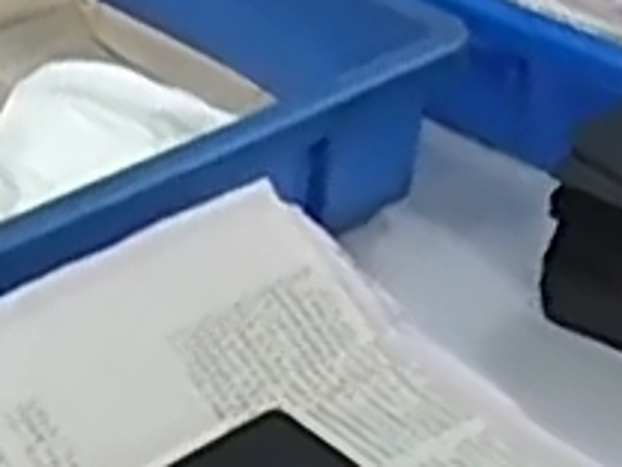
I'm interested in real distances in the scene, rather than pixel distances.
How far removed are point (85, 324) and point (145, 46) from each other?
0.225 meters

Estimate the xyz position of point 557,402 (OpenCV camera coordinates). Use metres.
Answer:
(0.073, 0.051, 0.535)

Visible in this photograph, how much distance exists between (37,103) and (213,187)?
0.093 meters

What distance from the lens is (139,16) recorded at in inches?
26.85

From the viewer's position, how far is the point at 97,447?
433 millimetres

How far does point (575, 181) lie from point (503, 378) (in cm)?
6.6

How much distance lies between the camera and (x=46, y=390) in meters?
0.437

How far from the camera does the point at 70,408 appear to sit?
437mm

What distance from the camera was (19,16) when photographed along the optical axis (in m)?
0.680

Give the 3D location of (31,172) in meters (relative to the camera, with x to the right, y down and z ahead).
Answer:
(-0.089, -0.020, 0.548)

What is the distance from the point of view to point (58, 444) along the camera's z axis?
0.429 m

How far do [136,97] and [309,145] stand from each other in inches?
2.70

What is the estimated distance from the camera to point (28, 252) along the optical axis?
469 mm

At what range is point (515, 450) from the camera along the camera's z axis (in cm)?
44.9

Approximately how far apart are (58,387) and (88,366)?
11mm

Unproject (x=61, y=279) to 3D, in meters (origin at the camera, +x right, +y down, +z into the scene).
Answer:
(-0.067, 0.012, 0.461)

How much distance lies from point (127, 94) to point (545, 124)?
0.484ft

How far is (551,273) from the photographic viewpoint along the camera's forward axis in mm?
556
